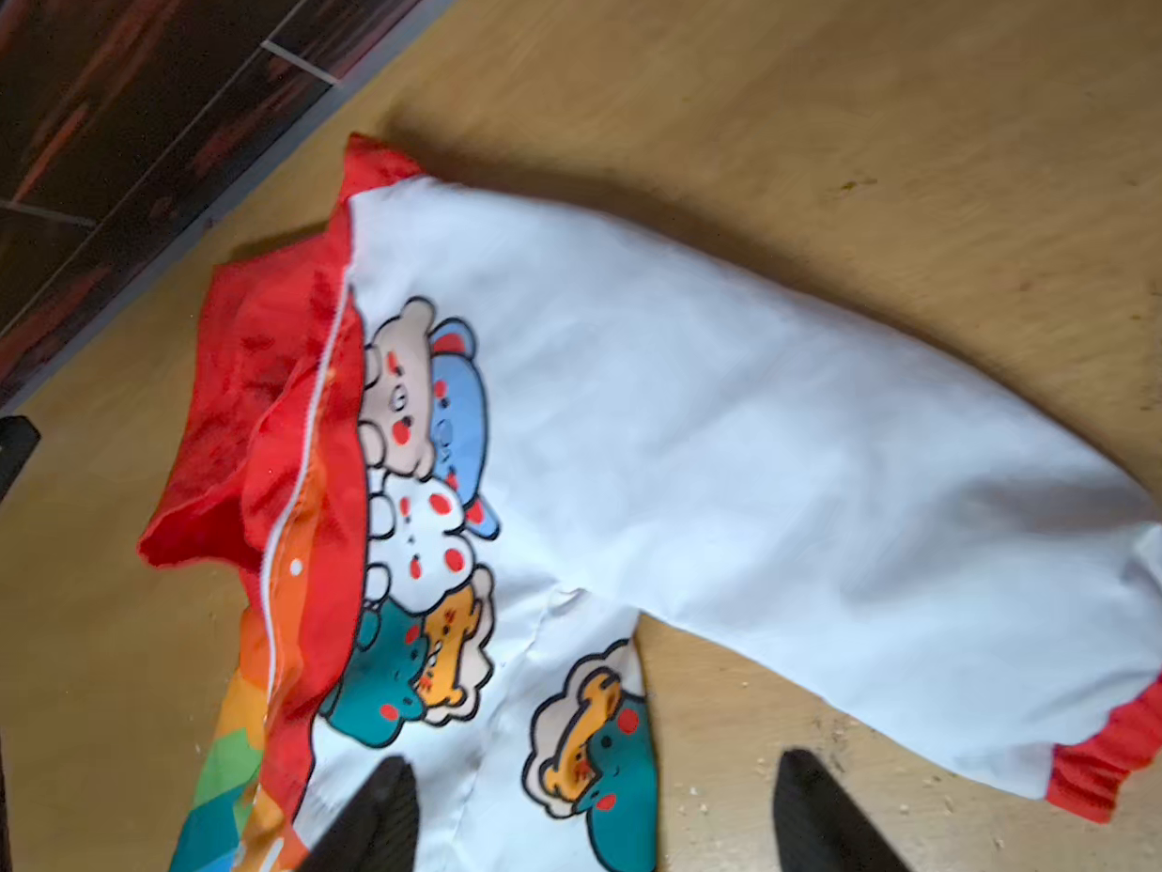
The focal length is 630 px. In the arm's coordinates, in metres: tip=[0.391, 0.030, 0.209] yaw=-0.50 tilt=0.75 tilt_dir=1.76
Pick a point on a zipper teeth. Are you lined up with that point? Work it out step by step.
Zipper teeth: at (309, 431)
Going straight down, the gripper lands at: (808, 599)
Offset right in the picture ≈ -0.284 m
Offset up in the picture ≈ 0.072 m
Picture right, in the arm's axes = (cos(yaw), sin(yaw)) = (cos(-0.50), sin(-0.50)) = (0.878, -0.479)
Picture up, in the arm's axes = (-sin(yaw), cos(yaw)) = (0.479, 0.878)
Move = offset right * picture right + offset up * picture up = -0.284 * (0.878, -0.479) + 0.072 * (0.479, 0.878) = (-0.215, 0.199) m
New position = tip + move = (0.391, 0.030) + (-0.215, 0.199) = (0.176, 0.229) m
Distance to move = sqrt((-0.215)^2 + 0.199^2) = 0.293 m
Lined up (within 0.02 m)? 0.293 >= 0.02, so no
